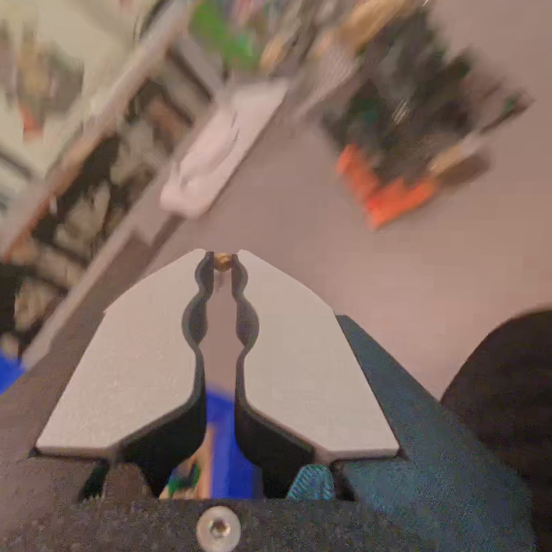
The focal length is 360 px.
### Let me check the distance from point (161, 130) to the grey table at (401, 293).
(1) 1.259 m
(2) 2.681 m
(2) 2.681 m

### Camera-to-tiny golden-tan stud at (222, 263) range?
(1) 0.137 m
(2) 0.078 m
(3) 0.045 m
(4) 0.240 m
(1) 0.137 m

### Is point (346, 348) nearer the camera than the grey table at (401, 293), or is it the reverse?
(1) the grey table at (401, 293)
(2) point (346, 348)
(2) point (346, 348)

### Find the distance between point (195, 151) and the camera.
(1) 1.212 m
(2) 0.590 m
(2) 0.590 m

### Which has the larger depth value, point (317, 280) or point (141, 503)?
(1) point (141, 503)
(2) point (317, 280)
(2) point (317, 280)

